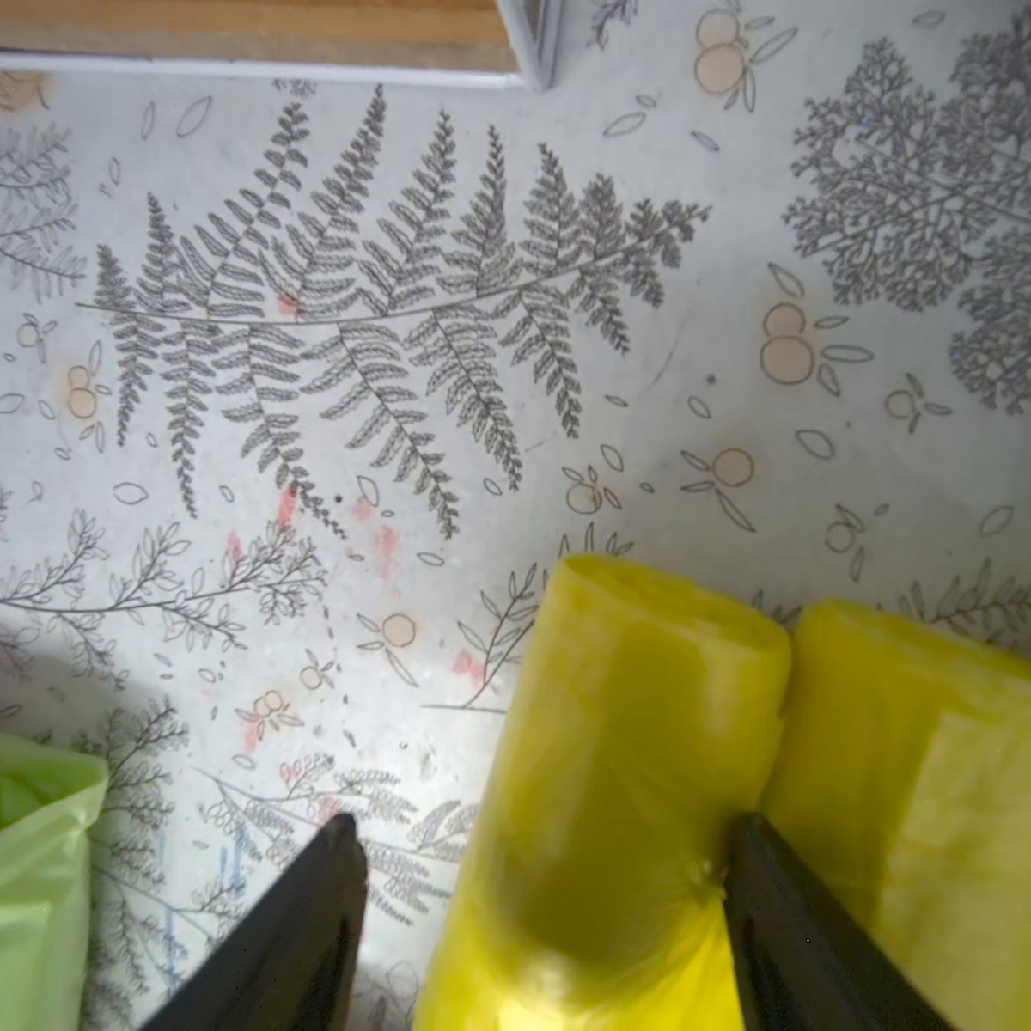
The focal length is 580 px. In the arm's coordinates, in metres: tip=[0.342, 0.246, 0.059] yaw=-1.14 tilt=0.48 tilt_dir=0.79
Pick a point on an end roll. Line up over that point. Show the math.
End roll: at (622, 715)
Spot straight below the gripper: (549, 845)
Error right in the image ≈ 0.012 m
Error up in the image ≈ 0.021 m
Image right, in the arm's axes = (cos(yaw), sin(yaw)) = (cos(-1.14), sin(-1.14)) = (0.418, -0.909)
Image up, in the arm's axes = (-sin(yaw), cos(yaw)) = (0.909, 0.418)
Move = error right * image right + error up * image up = 0.012 * (0.418, -0.909) + 0.021 * (0.909, 0.418) = (0.024, -0.002) m
Target = tip + move = (0.342, 0.246) + (0.024, -0.002) = (0.366, 0.244) m
Distance to move = sqrt(0.024^2 + (-0.002)^2) = 0.024 m
Lined up before moving (within 0.02 m)? 0.024 >= 0.02, so no
